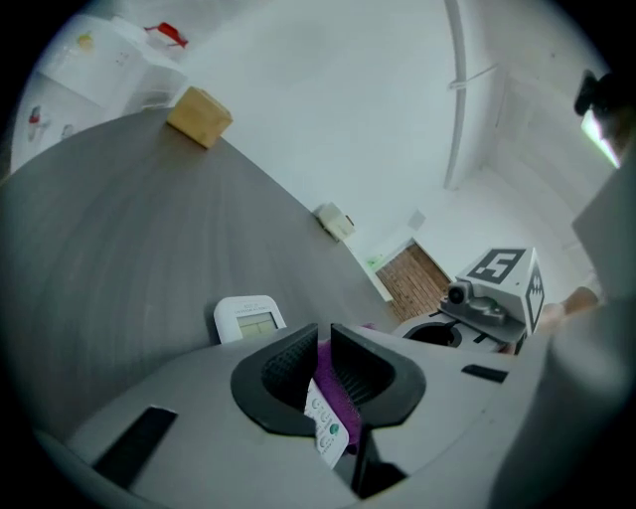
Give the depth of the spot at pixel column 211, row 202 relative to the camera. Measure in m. 0.162
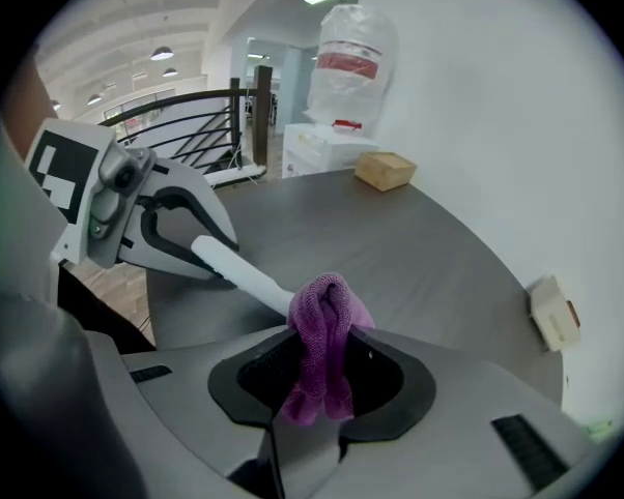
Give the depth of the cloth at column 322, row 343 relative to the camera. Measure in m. 0.091
